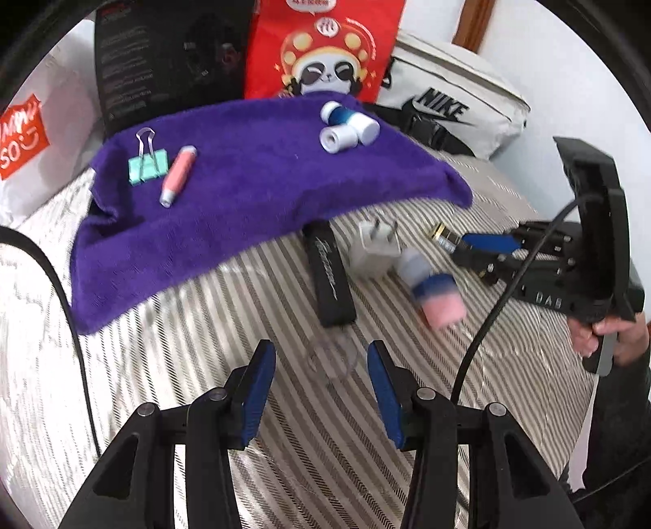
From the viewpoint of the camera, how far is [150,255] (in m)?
0.13

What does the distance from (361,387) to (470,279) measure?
0.491 feet

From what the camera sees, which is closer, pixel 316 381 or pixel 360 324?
pixel 316 381

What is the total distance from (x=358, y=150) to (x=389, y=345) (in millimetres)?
235

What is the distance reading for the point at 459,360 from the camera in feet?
0.54

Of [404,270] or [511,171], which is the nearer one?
[404,270]

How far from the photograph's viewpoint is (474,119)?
12.47 inches

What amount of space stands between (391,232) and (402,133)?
298mm

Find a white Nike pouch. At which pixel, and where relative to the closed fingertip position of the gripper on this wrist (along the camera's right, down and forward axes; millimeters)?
(452, 106), offset (234, -346, 184)

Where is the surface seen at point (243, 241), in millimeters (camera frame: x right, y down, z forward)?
(-55, -28, 170)

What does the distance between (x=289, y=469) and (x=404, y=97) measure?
518mm

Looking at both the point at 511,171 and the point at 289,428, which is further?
the point at 511,171

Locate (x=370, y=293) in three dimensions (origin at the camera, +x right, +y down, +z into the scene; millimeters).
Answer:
(36, 9, 180)

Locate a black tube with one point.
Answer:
(330, 273)

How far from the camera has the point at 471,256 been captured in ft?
0.61

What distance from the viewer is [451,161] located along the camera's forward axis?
0.34 meters

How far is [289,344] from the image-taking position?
0.15 meters

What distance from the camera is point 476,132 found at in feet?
1.10

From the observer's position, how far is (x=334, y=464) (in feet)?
0.38
